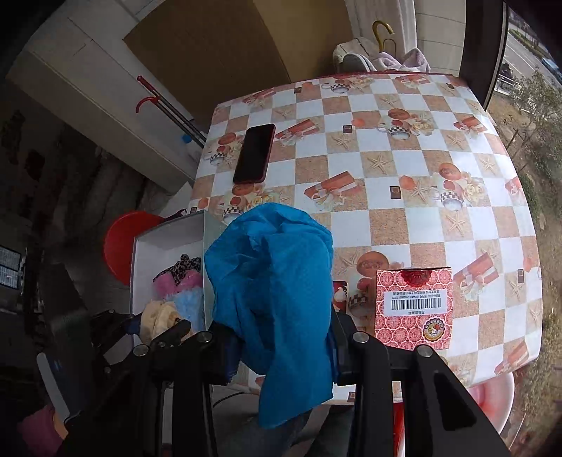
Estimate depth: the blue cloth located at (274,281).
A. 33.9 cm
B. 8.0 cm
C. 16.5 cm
B. 8.0 cm
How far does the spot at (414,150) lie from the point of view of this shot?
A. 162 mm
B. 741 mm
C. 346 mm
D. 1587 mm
C. 346 mm
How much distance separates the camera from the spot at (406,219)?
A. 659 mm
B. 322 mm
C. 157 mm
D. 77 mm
B. 322 mm
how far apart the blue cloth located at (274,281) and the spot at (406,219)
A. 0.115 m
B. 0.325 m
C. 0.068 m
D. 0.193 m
B. 0.325 m
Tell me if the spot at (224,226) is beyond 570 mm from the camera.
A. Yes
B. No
B. No
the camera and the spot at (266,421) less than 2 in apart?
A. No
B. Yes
A. No
